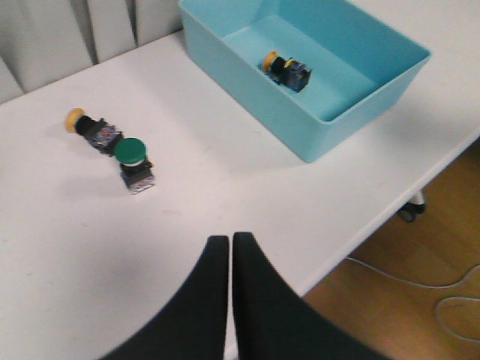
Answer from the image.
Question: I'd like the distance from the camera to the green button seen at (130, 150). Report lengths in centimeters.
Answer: Somewhere near 44.0cm.

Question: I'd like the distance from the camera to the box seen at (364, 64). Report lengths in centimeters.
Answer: Somewhere near 64.6cm.

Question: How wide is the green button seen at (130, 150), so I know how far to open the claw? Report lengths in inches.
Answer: 1.4in

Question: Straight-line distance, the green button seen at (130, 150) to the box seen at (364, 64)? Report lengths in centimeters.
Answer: They're about 43.4cm apart.

